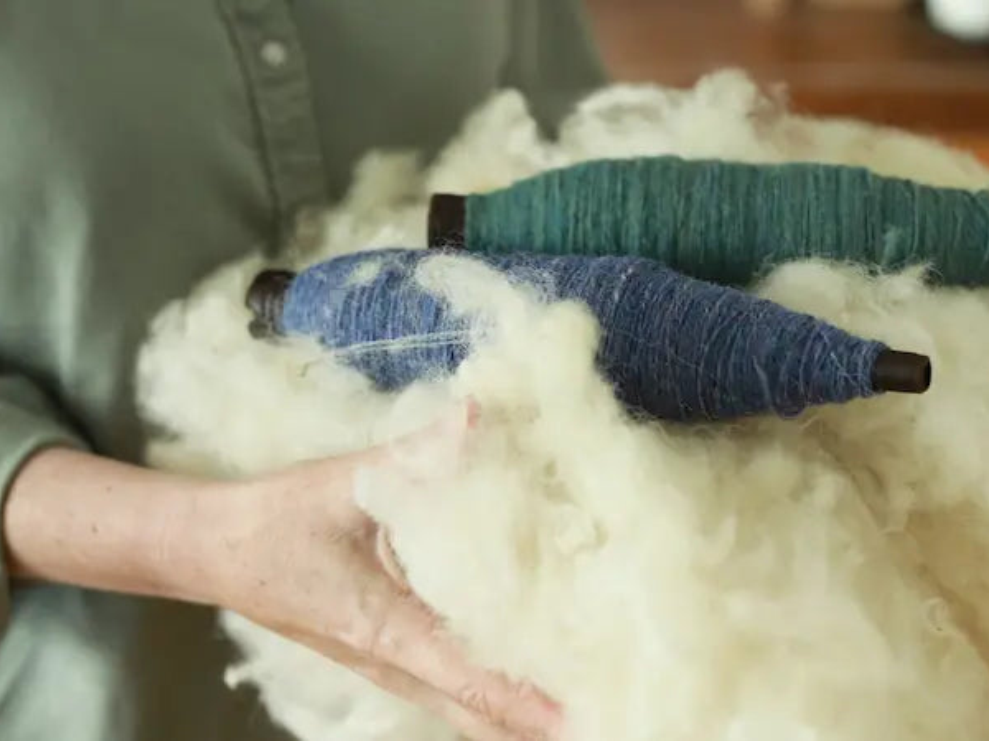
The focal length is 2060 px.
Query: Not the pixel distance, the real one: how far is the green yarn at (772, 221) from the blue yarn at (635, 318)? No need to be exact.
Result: 10 cm
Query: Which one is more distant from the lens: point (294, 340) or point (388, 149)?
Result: Point (388, 149)
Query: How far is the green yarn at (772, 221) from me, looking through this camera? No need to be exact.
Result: 80 cm
